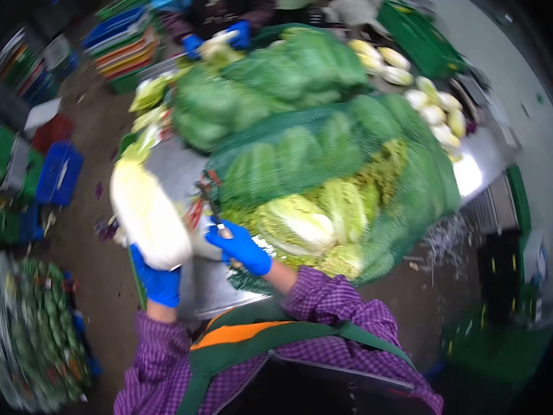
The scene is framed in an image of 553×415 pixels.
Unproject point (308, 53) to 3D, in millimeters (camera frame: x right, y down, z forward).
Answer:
(111, -477, 528)

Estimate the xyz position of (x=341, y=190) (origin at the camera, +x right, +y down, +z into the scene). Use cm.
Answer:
(17.0, -4.4, 53.1)

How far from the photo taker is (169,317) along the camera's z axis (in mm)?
324

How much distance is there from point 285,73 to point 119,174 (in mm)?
535

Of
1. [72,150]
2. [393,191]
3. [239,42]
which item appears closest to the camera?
[393,191]

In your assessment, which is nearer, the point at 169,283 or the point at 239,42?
the point at 169,283

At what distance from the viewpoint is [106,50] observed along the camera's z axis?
1115 mm

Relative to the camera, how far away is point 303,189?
531 mm

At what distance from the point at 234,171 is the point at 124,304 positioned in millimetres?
1427

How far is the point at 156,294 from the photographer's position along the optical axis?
1.019 feet

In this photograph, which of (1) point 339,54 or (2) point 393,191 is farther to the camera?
(1) point 339,54

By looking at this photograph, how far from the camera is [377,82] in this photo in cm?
79.2

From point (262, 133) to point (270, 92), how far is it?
14.9cm

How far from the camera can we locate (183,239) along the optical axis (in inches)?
11.69

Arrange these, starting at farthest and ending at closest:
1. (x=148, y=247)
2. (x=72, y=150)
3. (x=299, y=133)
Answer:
(x=72, y=150) → (x=299, y=133) → (x=148, y=247)

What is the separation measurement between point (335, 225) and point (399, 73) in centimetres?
84.7

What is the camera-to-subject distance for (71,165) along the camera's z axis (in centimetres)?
117.5

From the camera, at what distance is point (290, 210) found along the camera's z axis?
0.521 meters

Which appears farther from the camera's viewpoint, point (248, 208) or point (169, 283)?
point (248, 208)

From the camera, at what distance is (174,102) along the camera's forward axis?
558 millimetres

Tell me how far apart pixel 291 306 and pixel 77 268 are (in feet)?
6.814

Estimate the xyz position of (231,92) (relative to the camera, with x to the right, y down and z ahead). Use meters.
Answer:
(-0.122, -0.329, 0.531)

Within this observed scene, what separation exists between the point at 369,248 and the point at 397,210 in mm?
114
